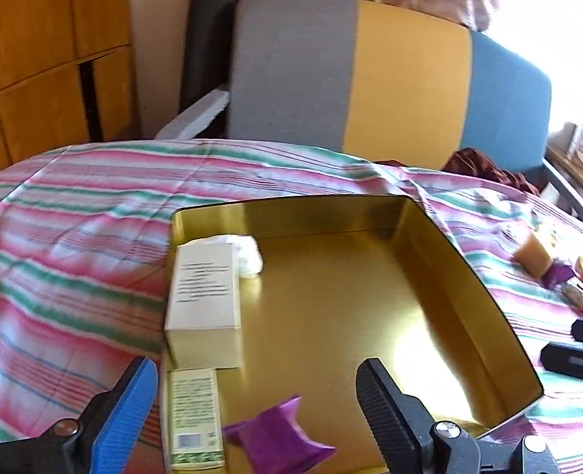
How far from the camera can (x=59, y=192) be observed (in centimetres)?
43.6

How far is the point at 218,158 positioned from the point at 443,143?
2.540 ft

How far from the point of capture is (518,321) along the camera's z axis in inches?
12.07

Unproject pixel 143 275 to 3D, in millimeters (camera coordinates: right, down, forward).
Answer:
(-153, 38, 316)

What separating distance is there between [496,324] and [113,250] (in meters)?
0.41

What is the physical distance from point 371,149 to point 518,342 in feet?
2.83

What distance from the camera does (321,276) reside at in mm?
334

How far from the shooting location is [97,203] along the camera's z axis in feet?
1.36

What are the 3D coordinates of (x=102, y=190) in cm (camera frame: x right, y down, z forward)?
(-28.6, -7.9, 44.5)

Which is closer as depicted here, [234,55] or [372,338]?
[372,338]

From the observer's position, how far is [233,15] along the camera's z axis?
0.93 meters

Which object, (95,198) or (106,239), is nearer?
(106,239)

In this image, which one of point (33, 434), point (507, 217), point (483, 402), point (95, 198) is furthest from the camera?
point (507, 217)

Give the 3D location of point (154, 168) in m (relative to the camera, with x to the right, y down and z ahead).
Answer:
(-0.220, -0.116, 0.498)

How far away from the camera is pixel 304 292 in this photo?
315 mm

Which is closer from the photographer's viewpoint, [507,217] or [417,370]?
[417,370]

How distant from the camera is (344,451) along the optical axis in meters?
0.20

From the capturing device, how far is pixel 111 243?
34.9cm

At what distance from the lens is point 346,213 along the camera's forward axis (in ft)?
1.25

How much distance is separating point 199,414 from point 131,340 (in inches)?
4.51

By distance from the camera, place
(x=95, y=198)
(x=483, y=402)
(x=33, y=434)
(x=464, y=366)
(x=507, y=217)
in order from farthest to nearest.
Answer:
(x=507, y=217)
(x=95, y=198)
(x=464, y=366)
(x=483, y=402)
(x=33, y=434)

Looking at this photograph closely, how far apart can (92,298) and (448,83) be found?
1.07 meters

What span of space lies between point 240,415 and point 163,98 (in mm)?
1381
